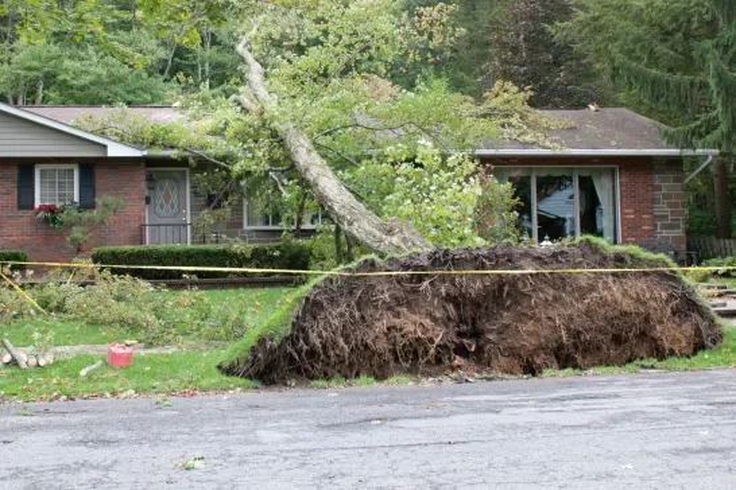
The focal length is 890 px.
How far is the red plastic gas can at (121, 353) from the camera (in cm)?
975.0
